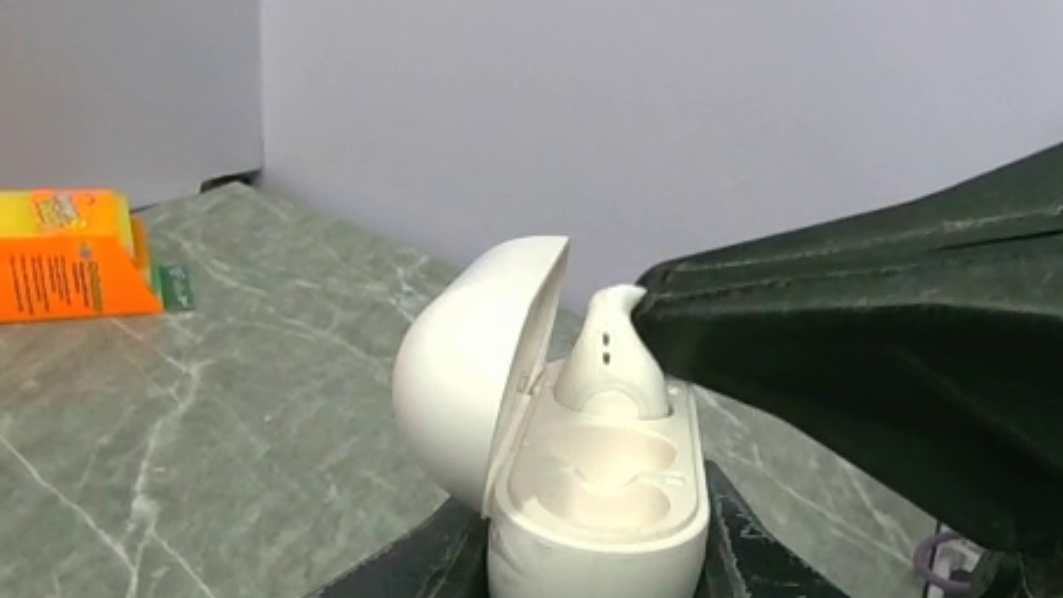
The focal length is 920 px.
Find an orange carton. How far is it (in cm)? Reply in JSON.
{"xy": [3, 255], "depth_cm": 60.4}
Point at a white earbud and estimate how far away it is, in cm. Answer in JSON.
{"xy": [610, 374], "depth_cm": 12.6}
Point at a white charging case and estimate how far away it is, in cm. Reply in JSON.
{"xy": [589, 501], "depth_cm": 10.2}
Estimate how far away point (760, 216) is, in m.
0.737
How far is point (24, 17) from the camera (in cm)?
66.1
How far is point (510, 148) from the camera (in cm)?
79.9
